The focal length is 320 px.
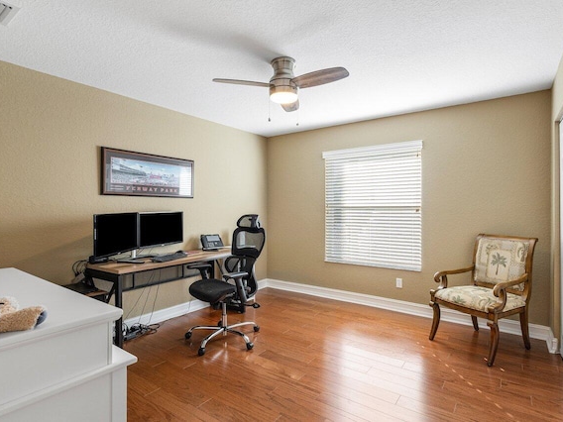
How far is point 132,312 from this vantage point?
349 centimetres

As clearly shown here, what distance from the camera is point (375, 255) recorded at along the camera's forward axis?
167 inches

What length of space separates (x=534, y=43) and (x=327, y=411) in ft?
9.73

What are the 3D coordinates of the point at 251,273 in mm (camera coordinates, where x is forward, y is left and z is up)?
(3219, 304, -640)

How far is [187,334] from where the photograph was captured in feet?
10.4

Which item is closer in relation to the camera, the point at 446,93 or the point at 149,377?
the point at 149,377

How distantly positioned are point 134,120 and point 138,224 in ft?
3.86

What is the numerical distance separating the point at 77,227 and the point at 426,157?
12.7 feet

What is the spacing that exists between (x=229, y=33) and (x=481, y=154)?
2.93m

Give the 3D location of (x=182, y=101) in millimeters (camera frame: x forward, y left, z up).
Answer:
(3559, 1099, 1223)

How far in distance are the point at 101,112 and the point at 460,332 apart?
4.37 m

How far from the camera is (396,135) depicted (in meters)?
4.03

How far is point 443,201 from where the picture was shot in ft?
12.2

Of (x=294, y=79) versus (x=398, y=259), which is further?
(x=398, y=259)

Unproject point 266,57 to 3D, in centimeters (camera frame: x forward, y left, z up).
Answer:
(253, 12, 122)

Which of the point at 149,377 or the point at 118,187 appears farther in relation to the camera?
the point at 118,187

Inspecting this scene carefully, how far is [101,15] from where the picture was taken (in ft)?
6.61

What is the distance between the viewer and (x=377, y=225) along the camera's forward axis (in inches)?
167

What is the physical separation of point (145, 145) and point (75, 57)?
116 centimetres

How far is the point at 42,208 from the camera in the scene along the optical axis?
2860 millimetres

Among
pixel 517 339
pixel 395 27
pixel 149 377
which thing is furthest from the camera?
pixel 517 339

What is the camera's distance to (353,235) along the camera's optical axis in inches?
175

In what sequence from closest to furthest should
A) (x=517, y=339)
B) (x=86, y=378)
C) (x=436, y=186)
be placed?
(x=86, y=378), (x=517, y=339), (x=436, y=186)
